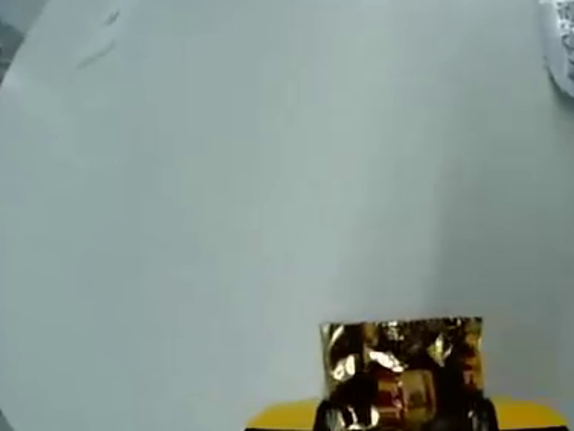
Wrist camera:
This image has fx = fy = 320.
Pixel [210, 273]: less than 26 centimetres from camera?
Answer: yes
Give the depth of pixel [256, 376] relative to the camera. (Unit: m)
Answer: 0.128 metres
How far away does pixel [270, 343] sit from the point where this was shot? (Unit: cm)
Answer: 12.8 centimetres
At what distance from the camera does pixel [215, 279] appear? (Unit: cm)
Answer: 14.1 centimetres
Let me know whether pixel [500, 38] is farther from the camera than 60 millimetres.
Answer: yes
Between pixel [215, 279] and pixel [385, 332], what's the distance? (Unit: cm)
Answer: 7.7 centimetres
